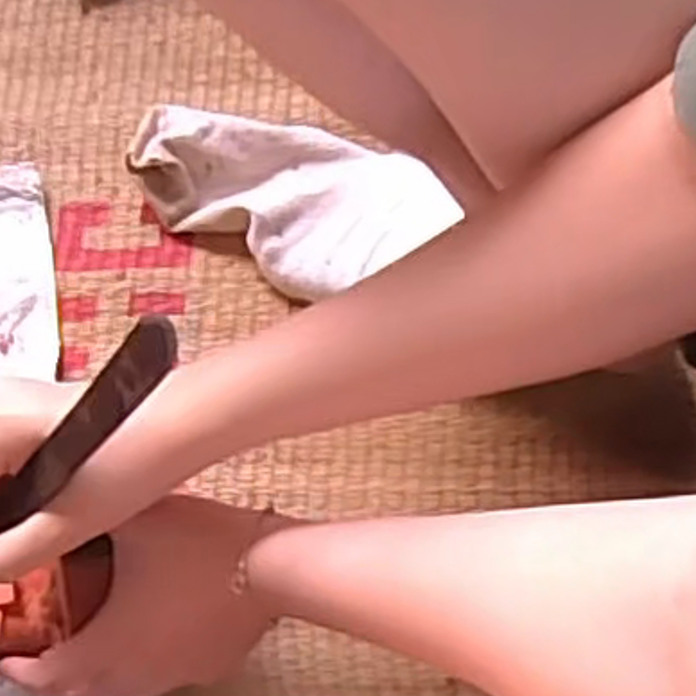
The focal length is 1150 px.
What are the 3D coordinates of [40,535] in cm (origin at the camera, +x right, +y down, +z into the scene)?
(-12.1, 7.4, 44.0)

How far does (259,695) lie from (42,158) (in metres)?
0.32

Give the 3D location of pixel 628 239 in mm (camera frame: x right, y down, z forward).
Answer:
(87, -33, 380)

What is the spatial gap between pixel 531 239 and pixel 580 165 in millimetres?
27

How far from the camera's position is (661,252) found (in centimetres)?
37.6

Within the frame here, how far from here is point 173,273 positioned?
2.088 feet

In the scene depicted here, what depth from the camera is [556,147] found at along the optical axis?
0.40m

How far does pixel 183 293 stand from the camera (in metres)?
0.63

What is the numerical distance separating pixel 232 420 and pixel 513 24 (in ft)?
0.56

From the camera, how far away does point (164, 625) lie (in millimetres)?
489

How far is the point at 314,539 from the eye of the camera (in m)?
0.45

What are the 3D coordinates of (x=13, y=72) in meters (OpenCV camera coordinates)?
(-0.194, -0.158, 0.668)

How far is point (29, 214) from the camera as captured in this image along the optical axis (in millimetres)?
636

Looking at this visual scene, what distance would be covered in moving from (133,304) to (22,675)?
21.9 centimetres

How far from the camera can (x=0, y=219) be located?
633mm

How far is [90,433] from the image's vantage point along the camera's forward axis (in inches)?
16.59
